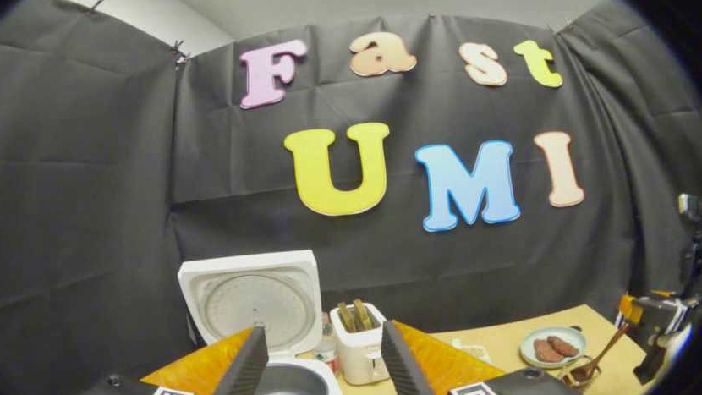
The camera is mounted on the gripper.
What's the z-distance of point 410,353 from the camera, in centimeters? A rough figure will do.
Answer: Roughly 10 cm
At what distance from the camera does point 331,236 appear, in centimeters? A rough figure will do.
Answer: Roughly 94 cm
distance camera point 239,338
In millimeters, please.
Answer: Roughly 117 mm
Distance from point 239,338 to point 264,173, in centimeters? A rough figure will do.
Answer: Roughly 92 cm
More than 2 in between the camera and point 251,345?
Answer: Yes
